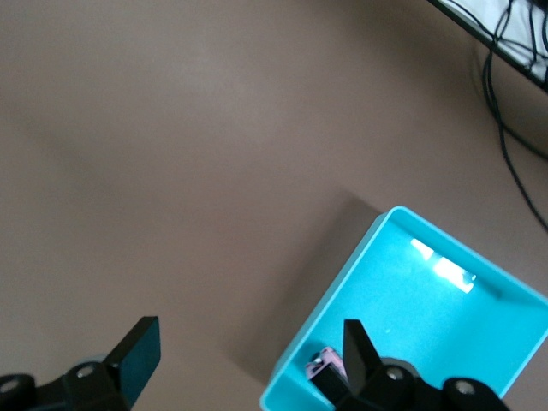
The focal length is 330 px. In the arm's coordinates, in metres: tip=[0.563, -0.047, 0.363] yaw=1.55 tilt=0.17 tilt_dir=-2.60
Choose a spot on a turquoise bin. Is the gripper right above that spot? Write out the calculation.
Turquoise bin: pixel (438, 308)
Where the gripper would land: (288, 250)
Offset right in the image ≈ 0.229 m
Offset up in the image ≈ -0.091 m
Image right, in the arm's axes = (cos(yaw), sin(yaw)) = (cos(1.55), sin(1.55)) = (0.021, 1.000)
Image up, in the arm's axes = (-sin(yaw), cos(yaw)) = (-1.000, 0.021)
Move = offset right × image right + offset up × image up = 0.229 × (0.021, 1.000) + (-0.091) × (-1.000, 0.021) = (0.096, 0.227) m
Target = tip + move = (0.563, -0.047) + (0.096, 0.227) = (0.659, 0.180) m
Length of the move = √(0.096² + 0.227²) = 0.246 m
Lined up (within 0.02 m)? 0.246 ≥ 0.02, so no
